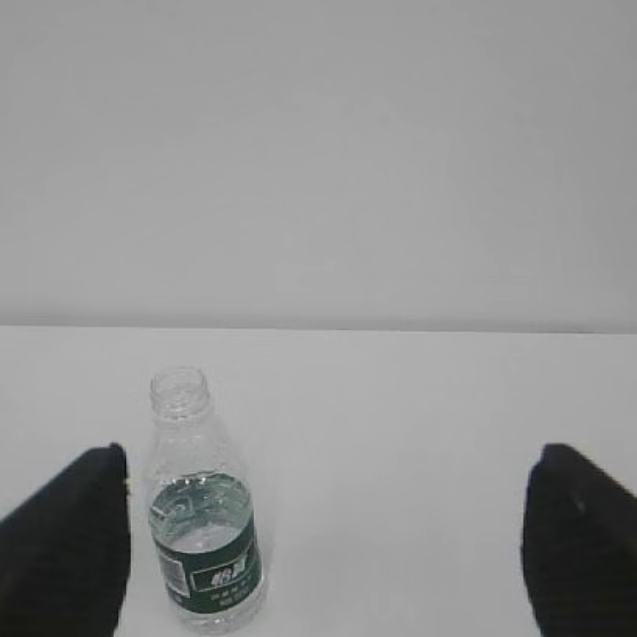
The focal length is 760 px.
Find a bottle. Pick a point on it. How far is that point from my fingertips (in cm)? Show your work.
Where the fingertips would meet: at (322, 472), depth ~ 12.1 cm
Bottle: at (198, 502), depth ~ 41.0 cm
Forward = object depth - fingertip depth = 41.0 - 12.1 = 28.9 cm
Right of the fingertips ~ -6.9 cm
Down from the fingertips ~ 7.7 cm
Straight-line distance = sqrt(forward**2 + right**2 + down**2) = sqrt(28.9**2 + (-6.9)**2 + 7.7**2) = 30.7 cm
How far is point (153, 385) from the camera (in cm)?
40.0
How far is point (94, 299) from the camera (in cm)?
74.6
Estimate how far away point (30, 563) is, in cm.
8.5
